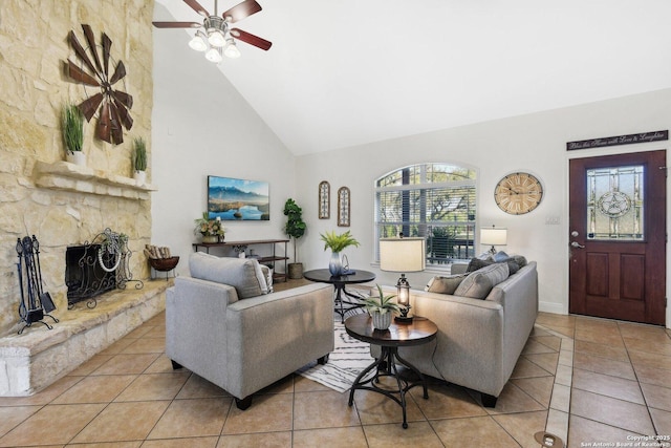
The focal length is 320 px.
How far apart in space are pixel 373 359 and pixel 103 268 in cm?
301

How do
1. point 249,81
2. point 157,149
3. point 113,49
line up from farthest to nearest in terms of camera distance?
point 249,81 > point 157,149 > point 113,49

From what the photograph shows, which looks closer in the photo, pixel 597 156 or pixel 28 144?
pixel 28 144

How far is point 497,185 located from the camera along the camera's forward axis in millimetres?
4656

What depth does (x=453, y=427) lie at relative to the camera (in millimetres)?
1873

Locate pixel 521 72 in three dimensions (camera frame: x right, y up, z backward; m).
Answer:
(2.27, 1.84, -3.92)

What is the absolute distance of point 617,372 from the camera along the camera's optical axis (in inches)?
101

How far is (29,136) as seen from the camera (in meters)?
2.67

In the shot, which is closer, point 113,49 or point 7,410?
point 7,410

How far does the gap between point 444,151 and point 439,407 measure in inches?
158

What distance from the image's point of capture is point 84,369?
262 centimetres

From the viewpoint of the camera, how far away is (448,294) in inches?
94.0

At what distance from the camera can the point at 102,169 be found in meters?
3.63

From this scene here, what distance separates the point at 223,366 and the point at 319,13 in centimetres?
413

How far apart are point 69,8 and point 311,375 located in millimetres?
4132

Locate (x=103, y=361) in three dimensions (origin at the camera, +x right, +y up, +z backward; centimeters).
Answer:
(-200, -118, -278)

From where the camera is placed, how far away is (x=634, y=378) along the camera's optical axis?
8.10ft

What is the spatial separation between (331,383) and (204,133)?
4.56 m

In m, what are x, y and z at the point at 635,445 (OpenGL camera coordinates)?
(1.63, -1.20, -1.74)

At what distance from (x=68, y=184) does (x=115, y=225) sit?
40.1 inches

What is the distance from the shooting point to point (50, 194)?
2875 mm

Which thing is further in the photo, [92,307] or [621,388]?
[92,307]

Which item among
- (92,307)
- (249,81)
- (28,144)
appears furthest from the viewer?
(249,81)
